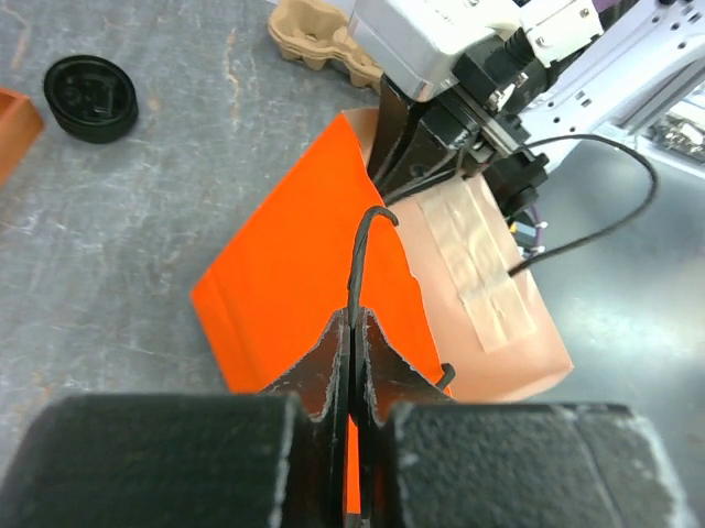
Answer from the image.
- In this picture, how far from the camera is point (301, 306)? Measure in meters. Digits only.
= 0.30
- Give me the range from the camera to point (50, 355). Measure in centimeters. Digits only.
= 41
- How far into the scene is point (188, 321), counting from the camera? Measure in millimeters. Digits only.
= 452
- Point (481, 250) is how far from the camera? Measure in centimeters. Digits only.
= 27
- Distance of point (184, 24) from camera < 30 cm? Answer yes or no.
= No
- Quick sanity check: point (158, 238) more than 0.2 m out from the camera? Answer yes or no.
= Yes
